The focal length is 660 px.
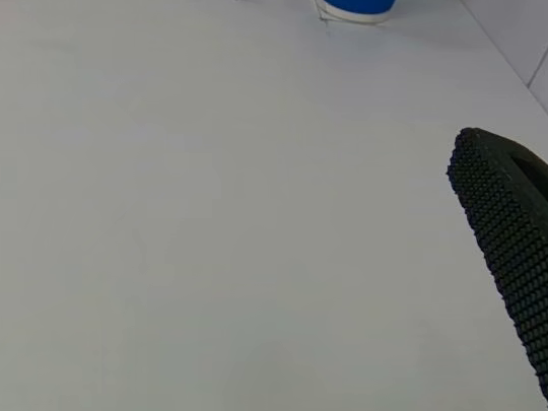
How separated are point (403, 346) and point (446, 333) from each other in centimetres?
2.2

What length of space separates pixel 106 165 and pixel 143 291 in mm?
85

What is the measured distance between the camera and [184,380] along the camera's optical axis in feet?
0.802

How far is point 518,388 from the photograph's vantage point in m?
0.281

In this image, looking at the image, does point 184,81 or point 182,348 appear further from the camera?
point 184,81

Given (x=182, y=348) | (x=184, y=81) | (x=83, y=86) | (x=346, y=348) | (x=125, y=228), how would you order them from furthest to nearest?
(x=184, y=81) > (x=83, y=86) > (x=125, y=228) > (x=346, y=348) > (x=182, y=348)

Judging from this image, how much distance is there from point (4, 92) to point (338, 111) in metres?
0.200

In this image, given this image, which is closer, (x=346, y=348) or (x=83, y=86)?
(x=346, y=348)

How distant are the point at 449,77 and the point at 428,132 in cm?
8.2

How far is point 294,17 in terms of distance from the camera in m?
0.507

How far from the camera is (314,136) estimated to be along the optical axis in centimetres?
38.7

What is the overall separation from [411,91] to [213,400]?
28.0 cm

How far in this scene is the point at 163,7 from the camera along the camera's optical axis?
0.477 m

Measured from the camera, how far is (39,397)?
22.3 centimetres

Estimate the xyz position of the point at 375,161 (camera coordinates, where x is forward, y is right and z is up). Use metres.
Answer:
(0.382, 0.054, 0.024)

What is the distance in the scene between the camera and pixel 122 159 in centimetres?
33.3

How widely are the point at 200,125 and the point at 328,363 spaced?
0.533 feet

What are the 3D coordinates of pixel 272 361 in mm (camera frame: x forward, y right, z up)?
(261, -2, -60)

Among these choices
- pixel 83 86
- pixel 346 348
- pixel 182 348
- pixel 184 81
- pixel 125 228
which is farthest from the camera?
pixel 184 81

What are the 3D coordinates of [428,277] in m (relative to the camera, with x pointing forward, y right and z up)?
(0.318, 0.068, -0.032)

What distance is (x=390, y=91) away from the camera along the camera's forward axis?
446 millimetres

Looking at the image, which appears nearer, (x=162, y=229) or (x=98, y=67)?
(x=162, y=229)

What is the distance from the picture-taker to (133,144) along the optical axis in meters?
0.346
